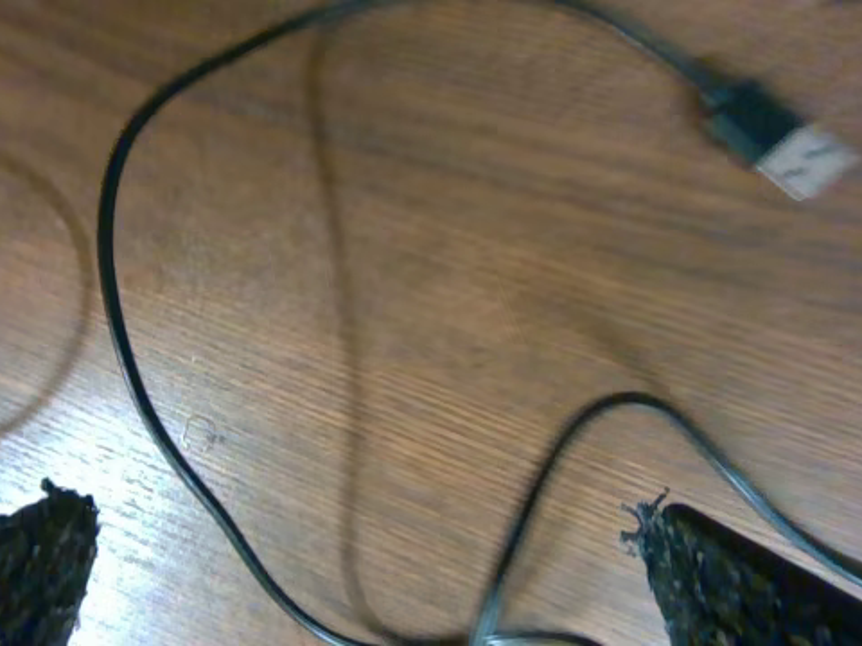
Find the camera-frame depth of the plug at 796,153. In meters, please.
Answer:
About 0.15 m.
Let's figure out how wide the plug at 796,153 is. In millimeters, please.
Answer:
About 15 mm.
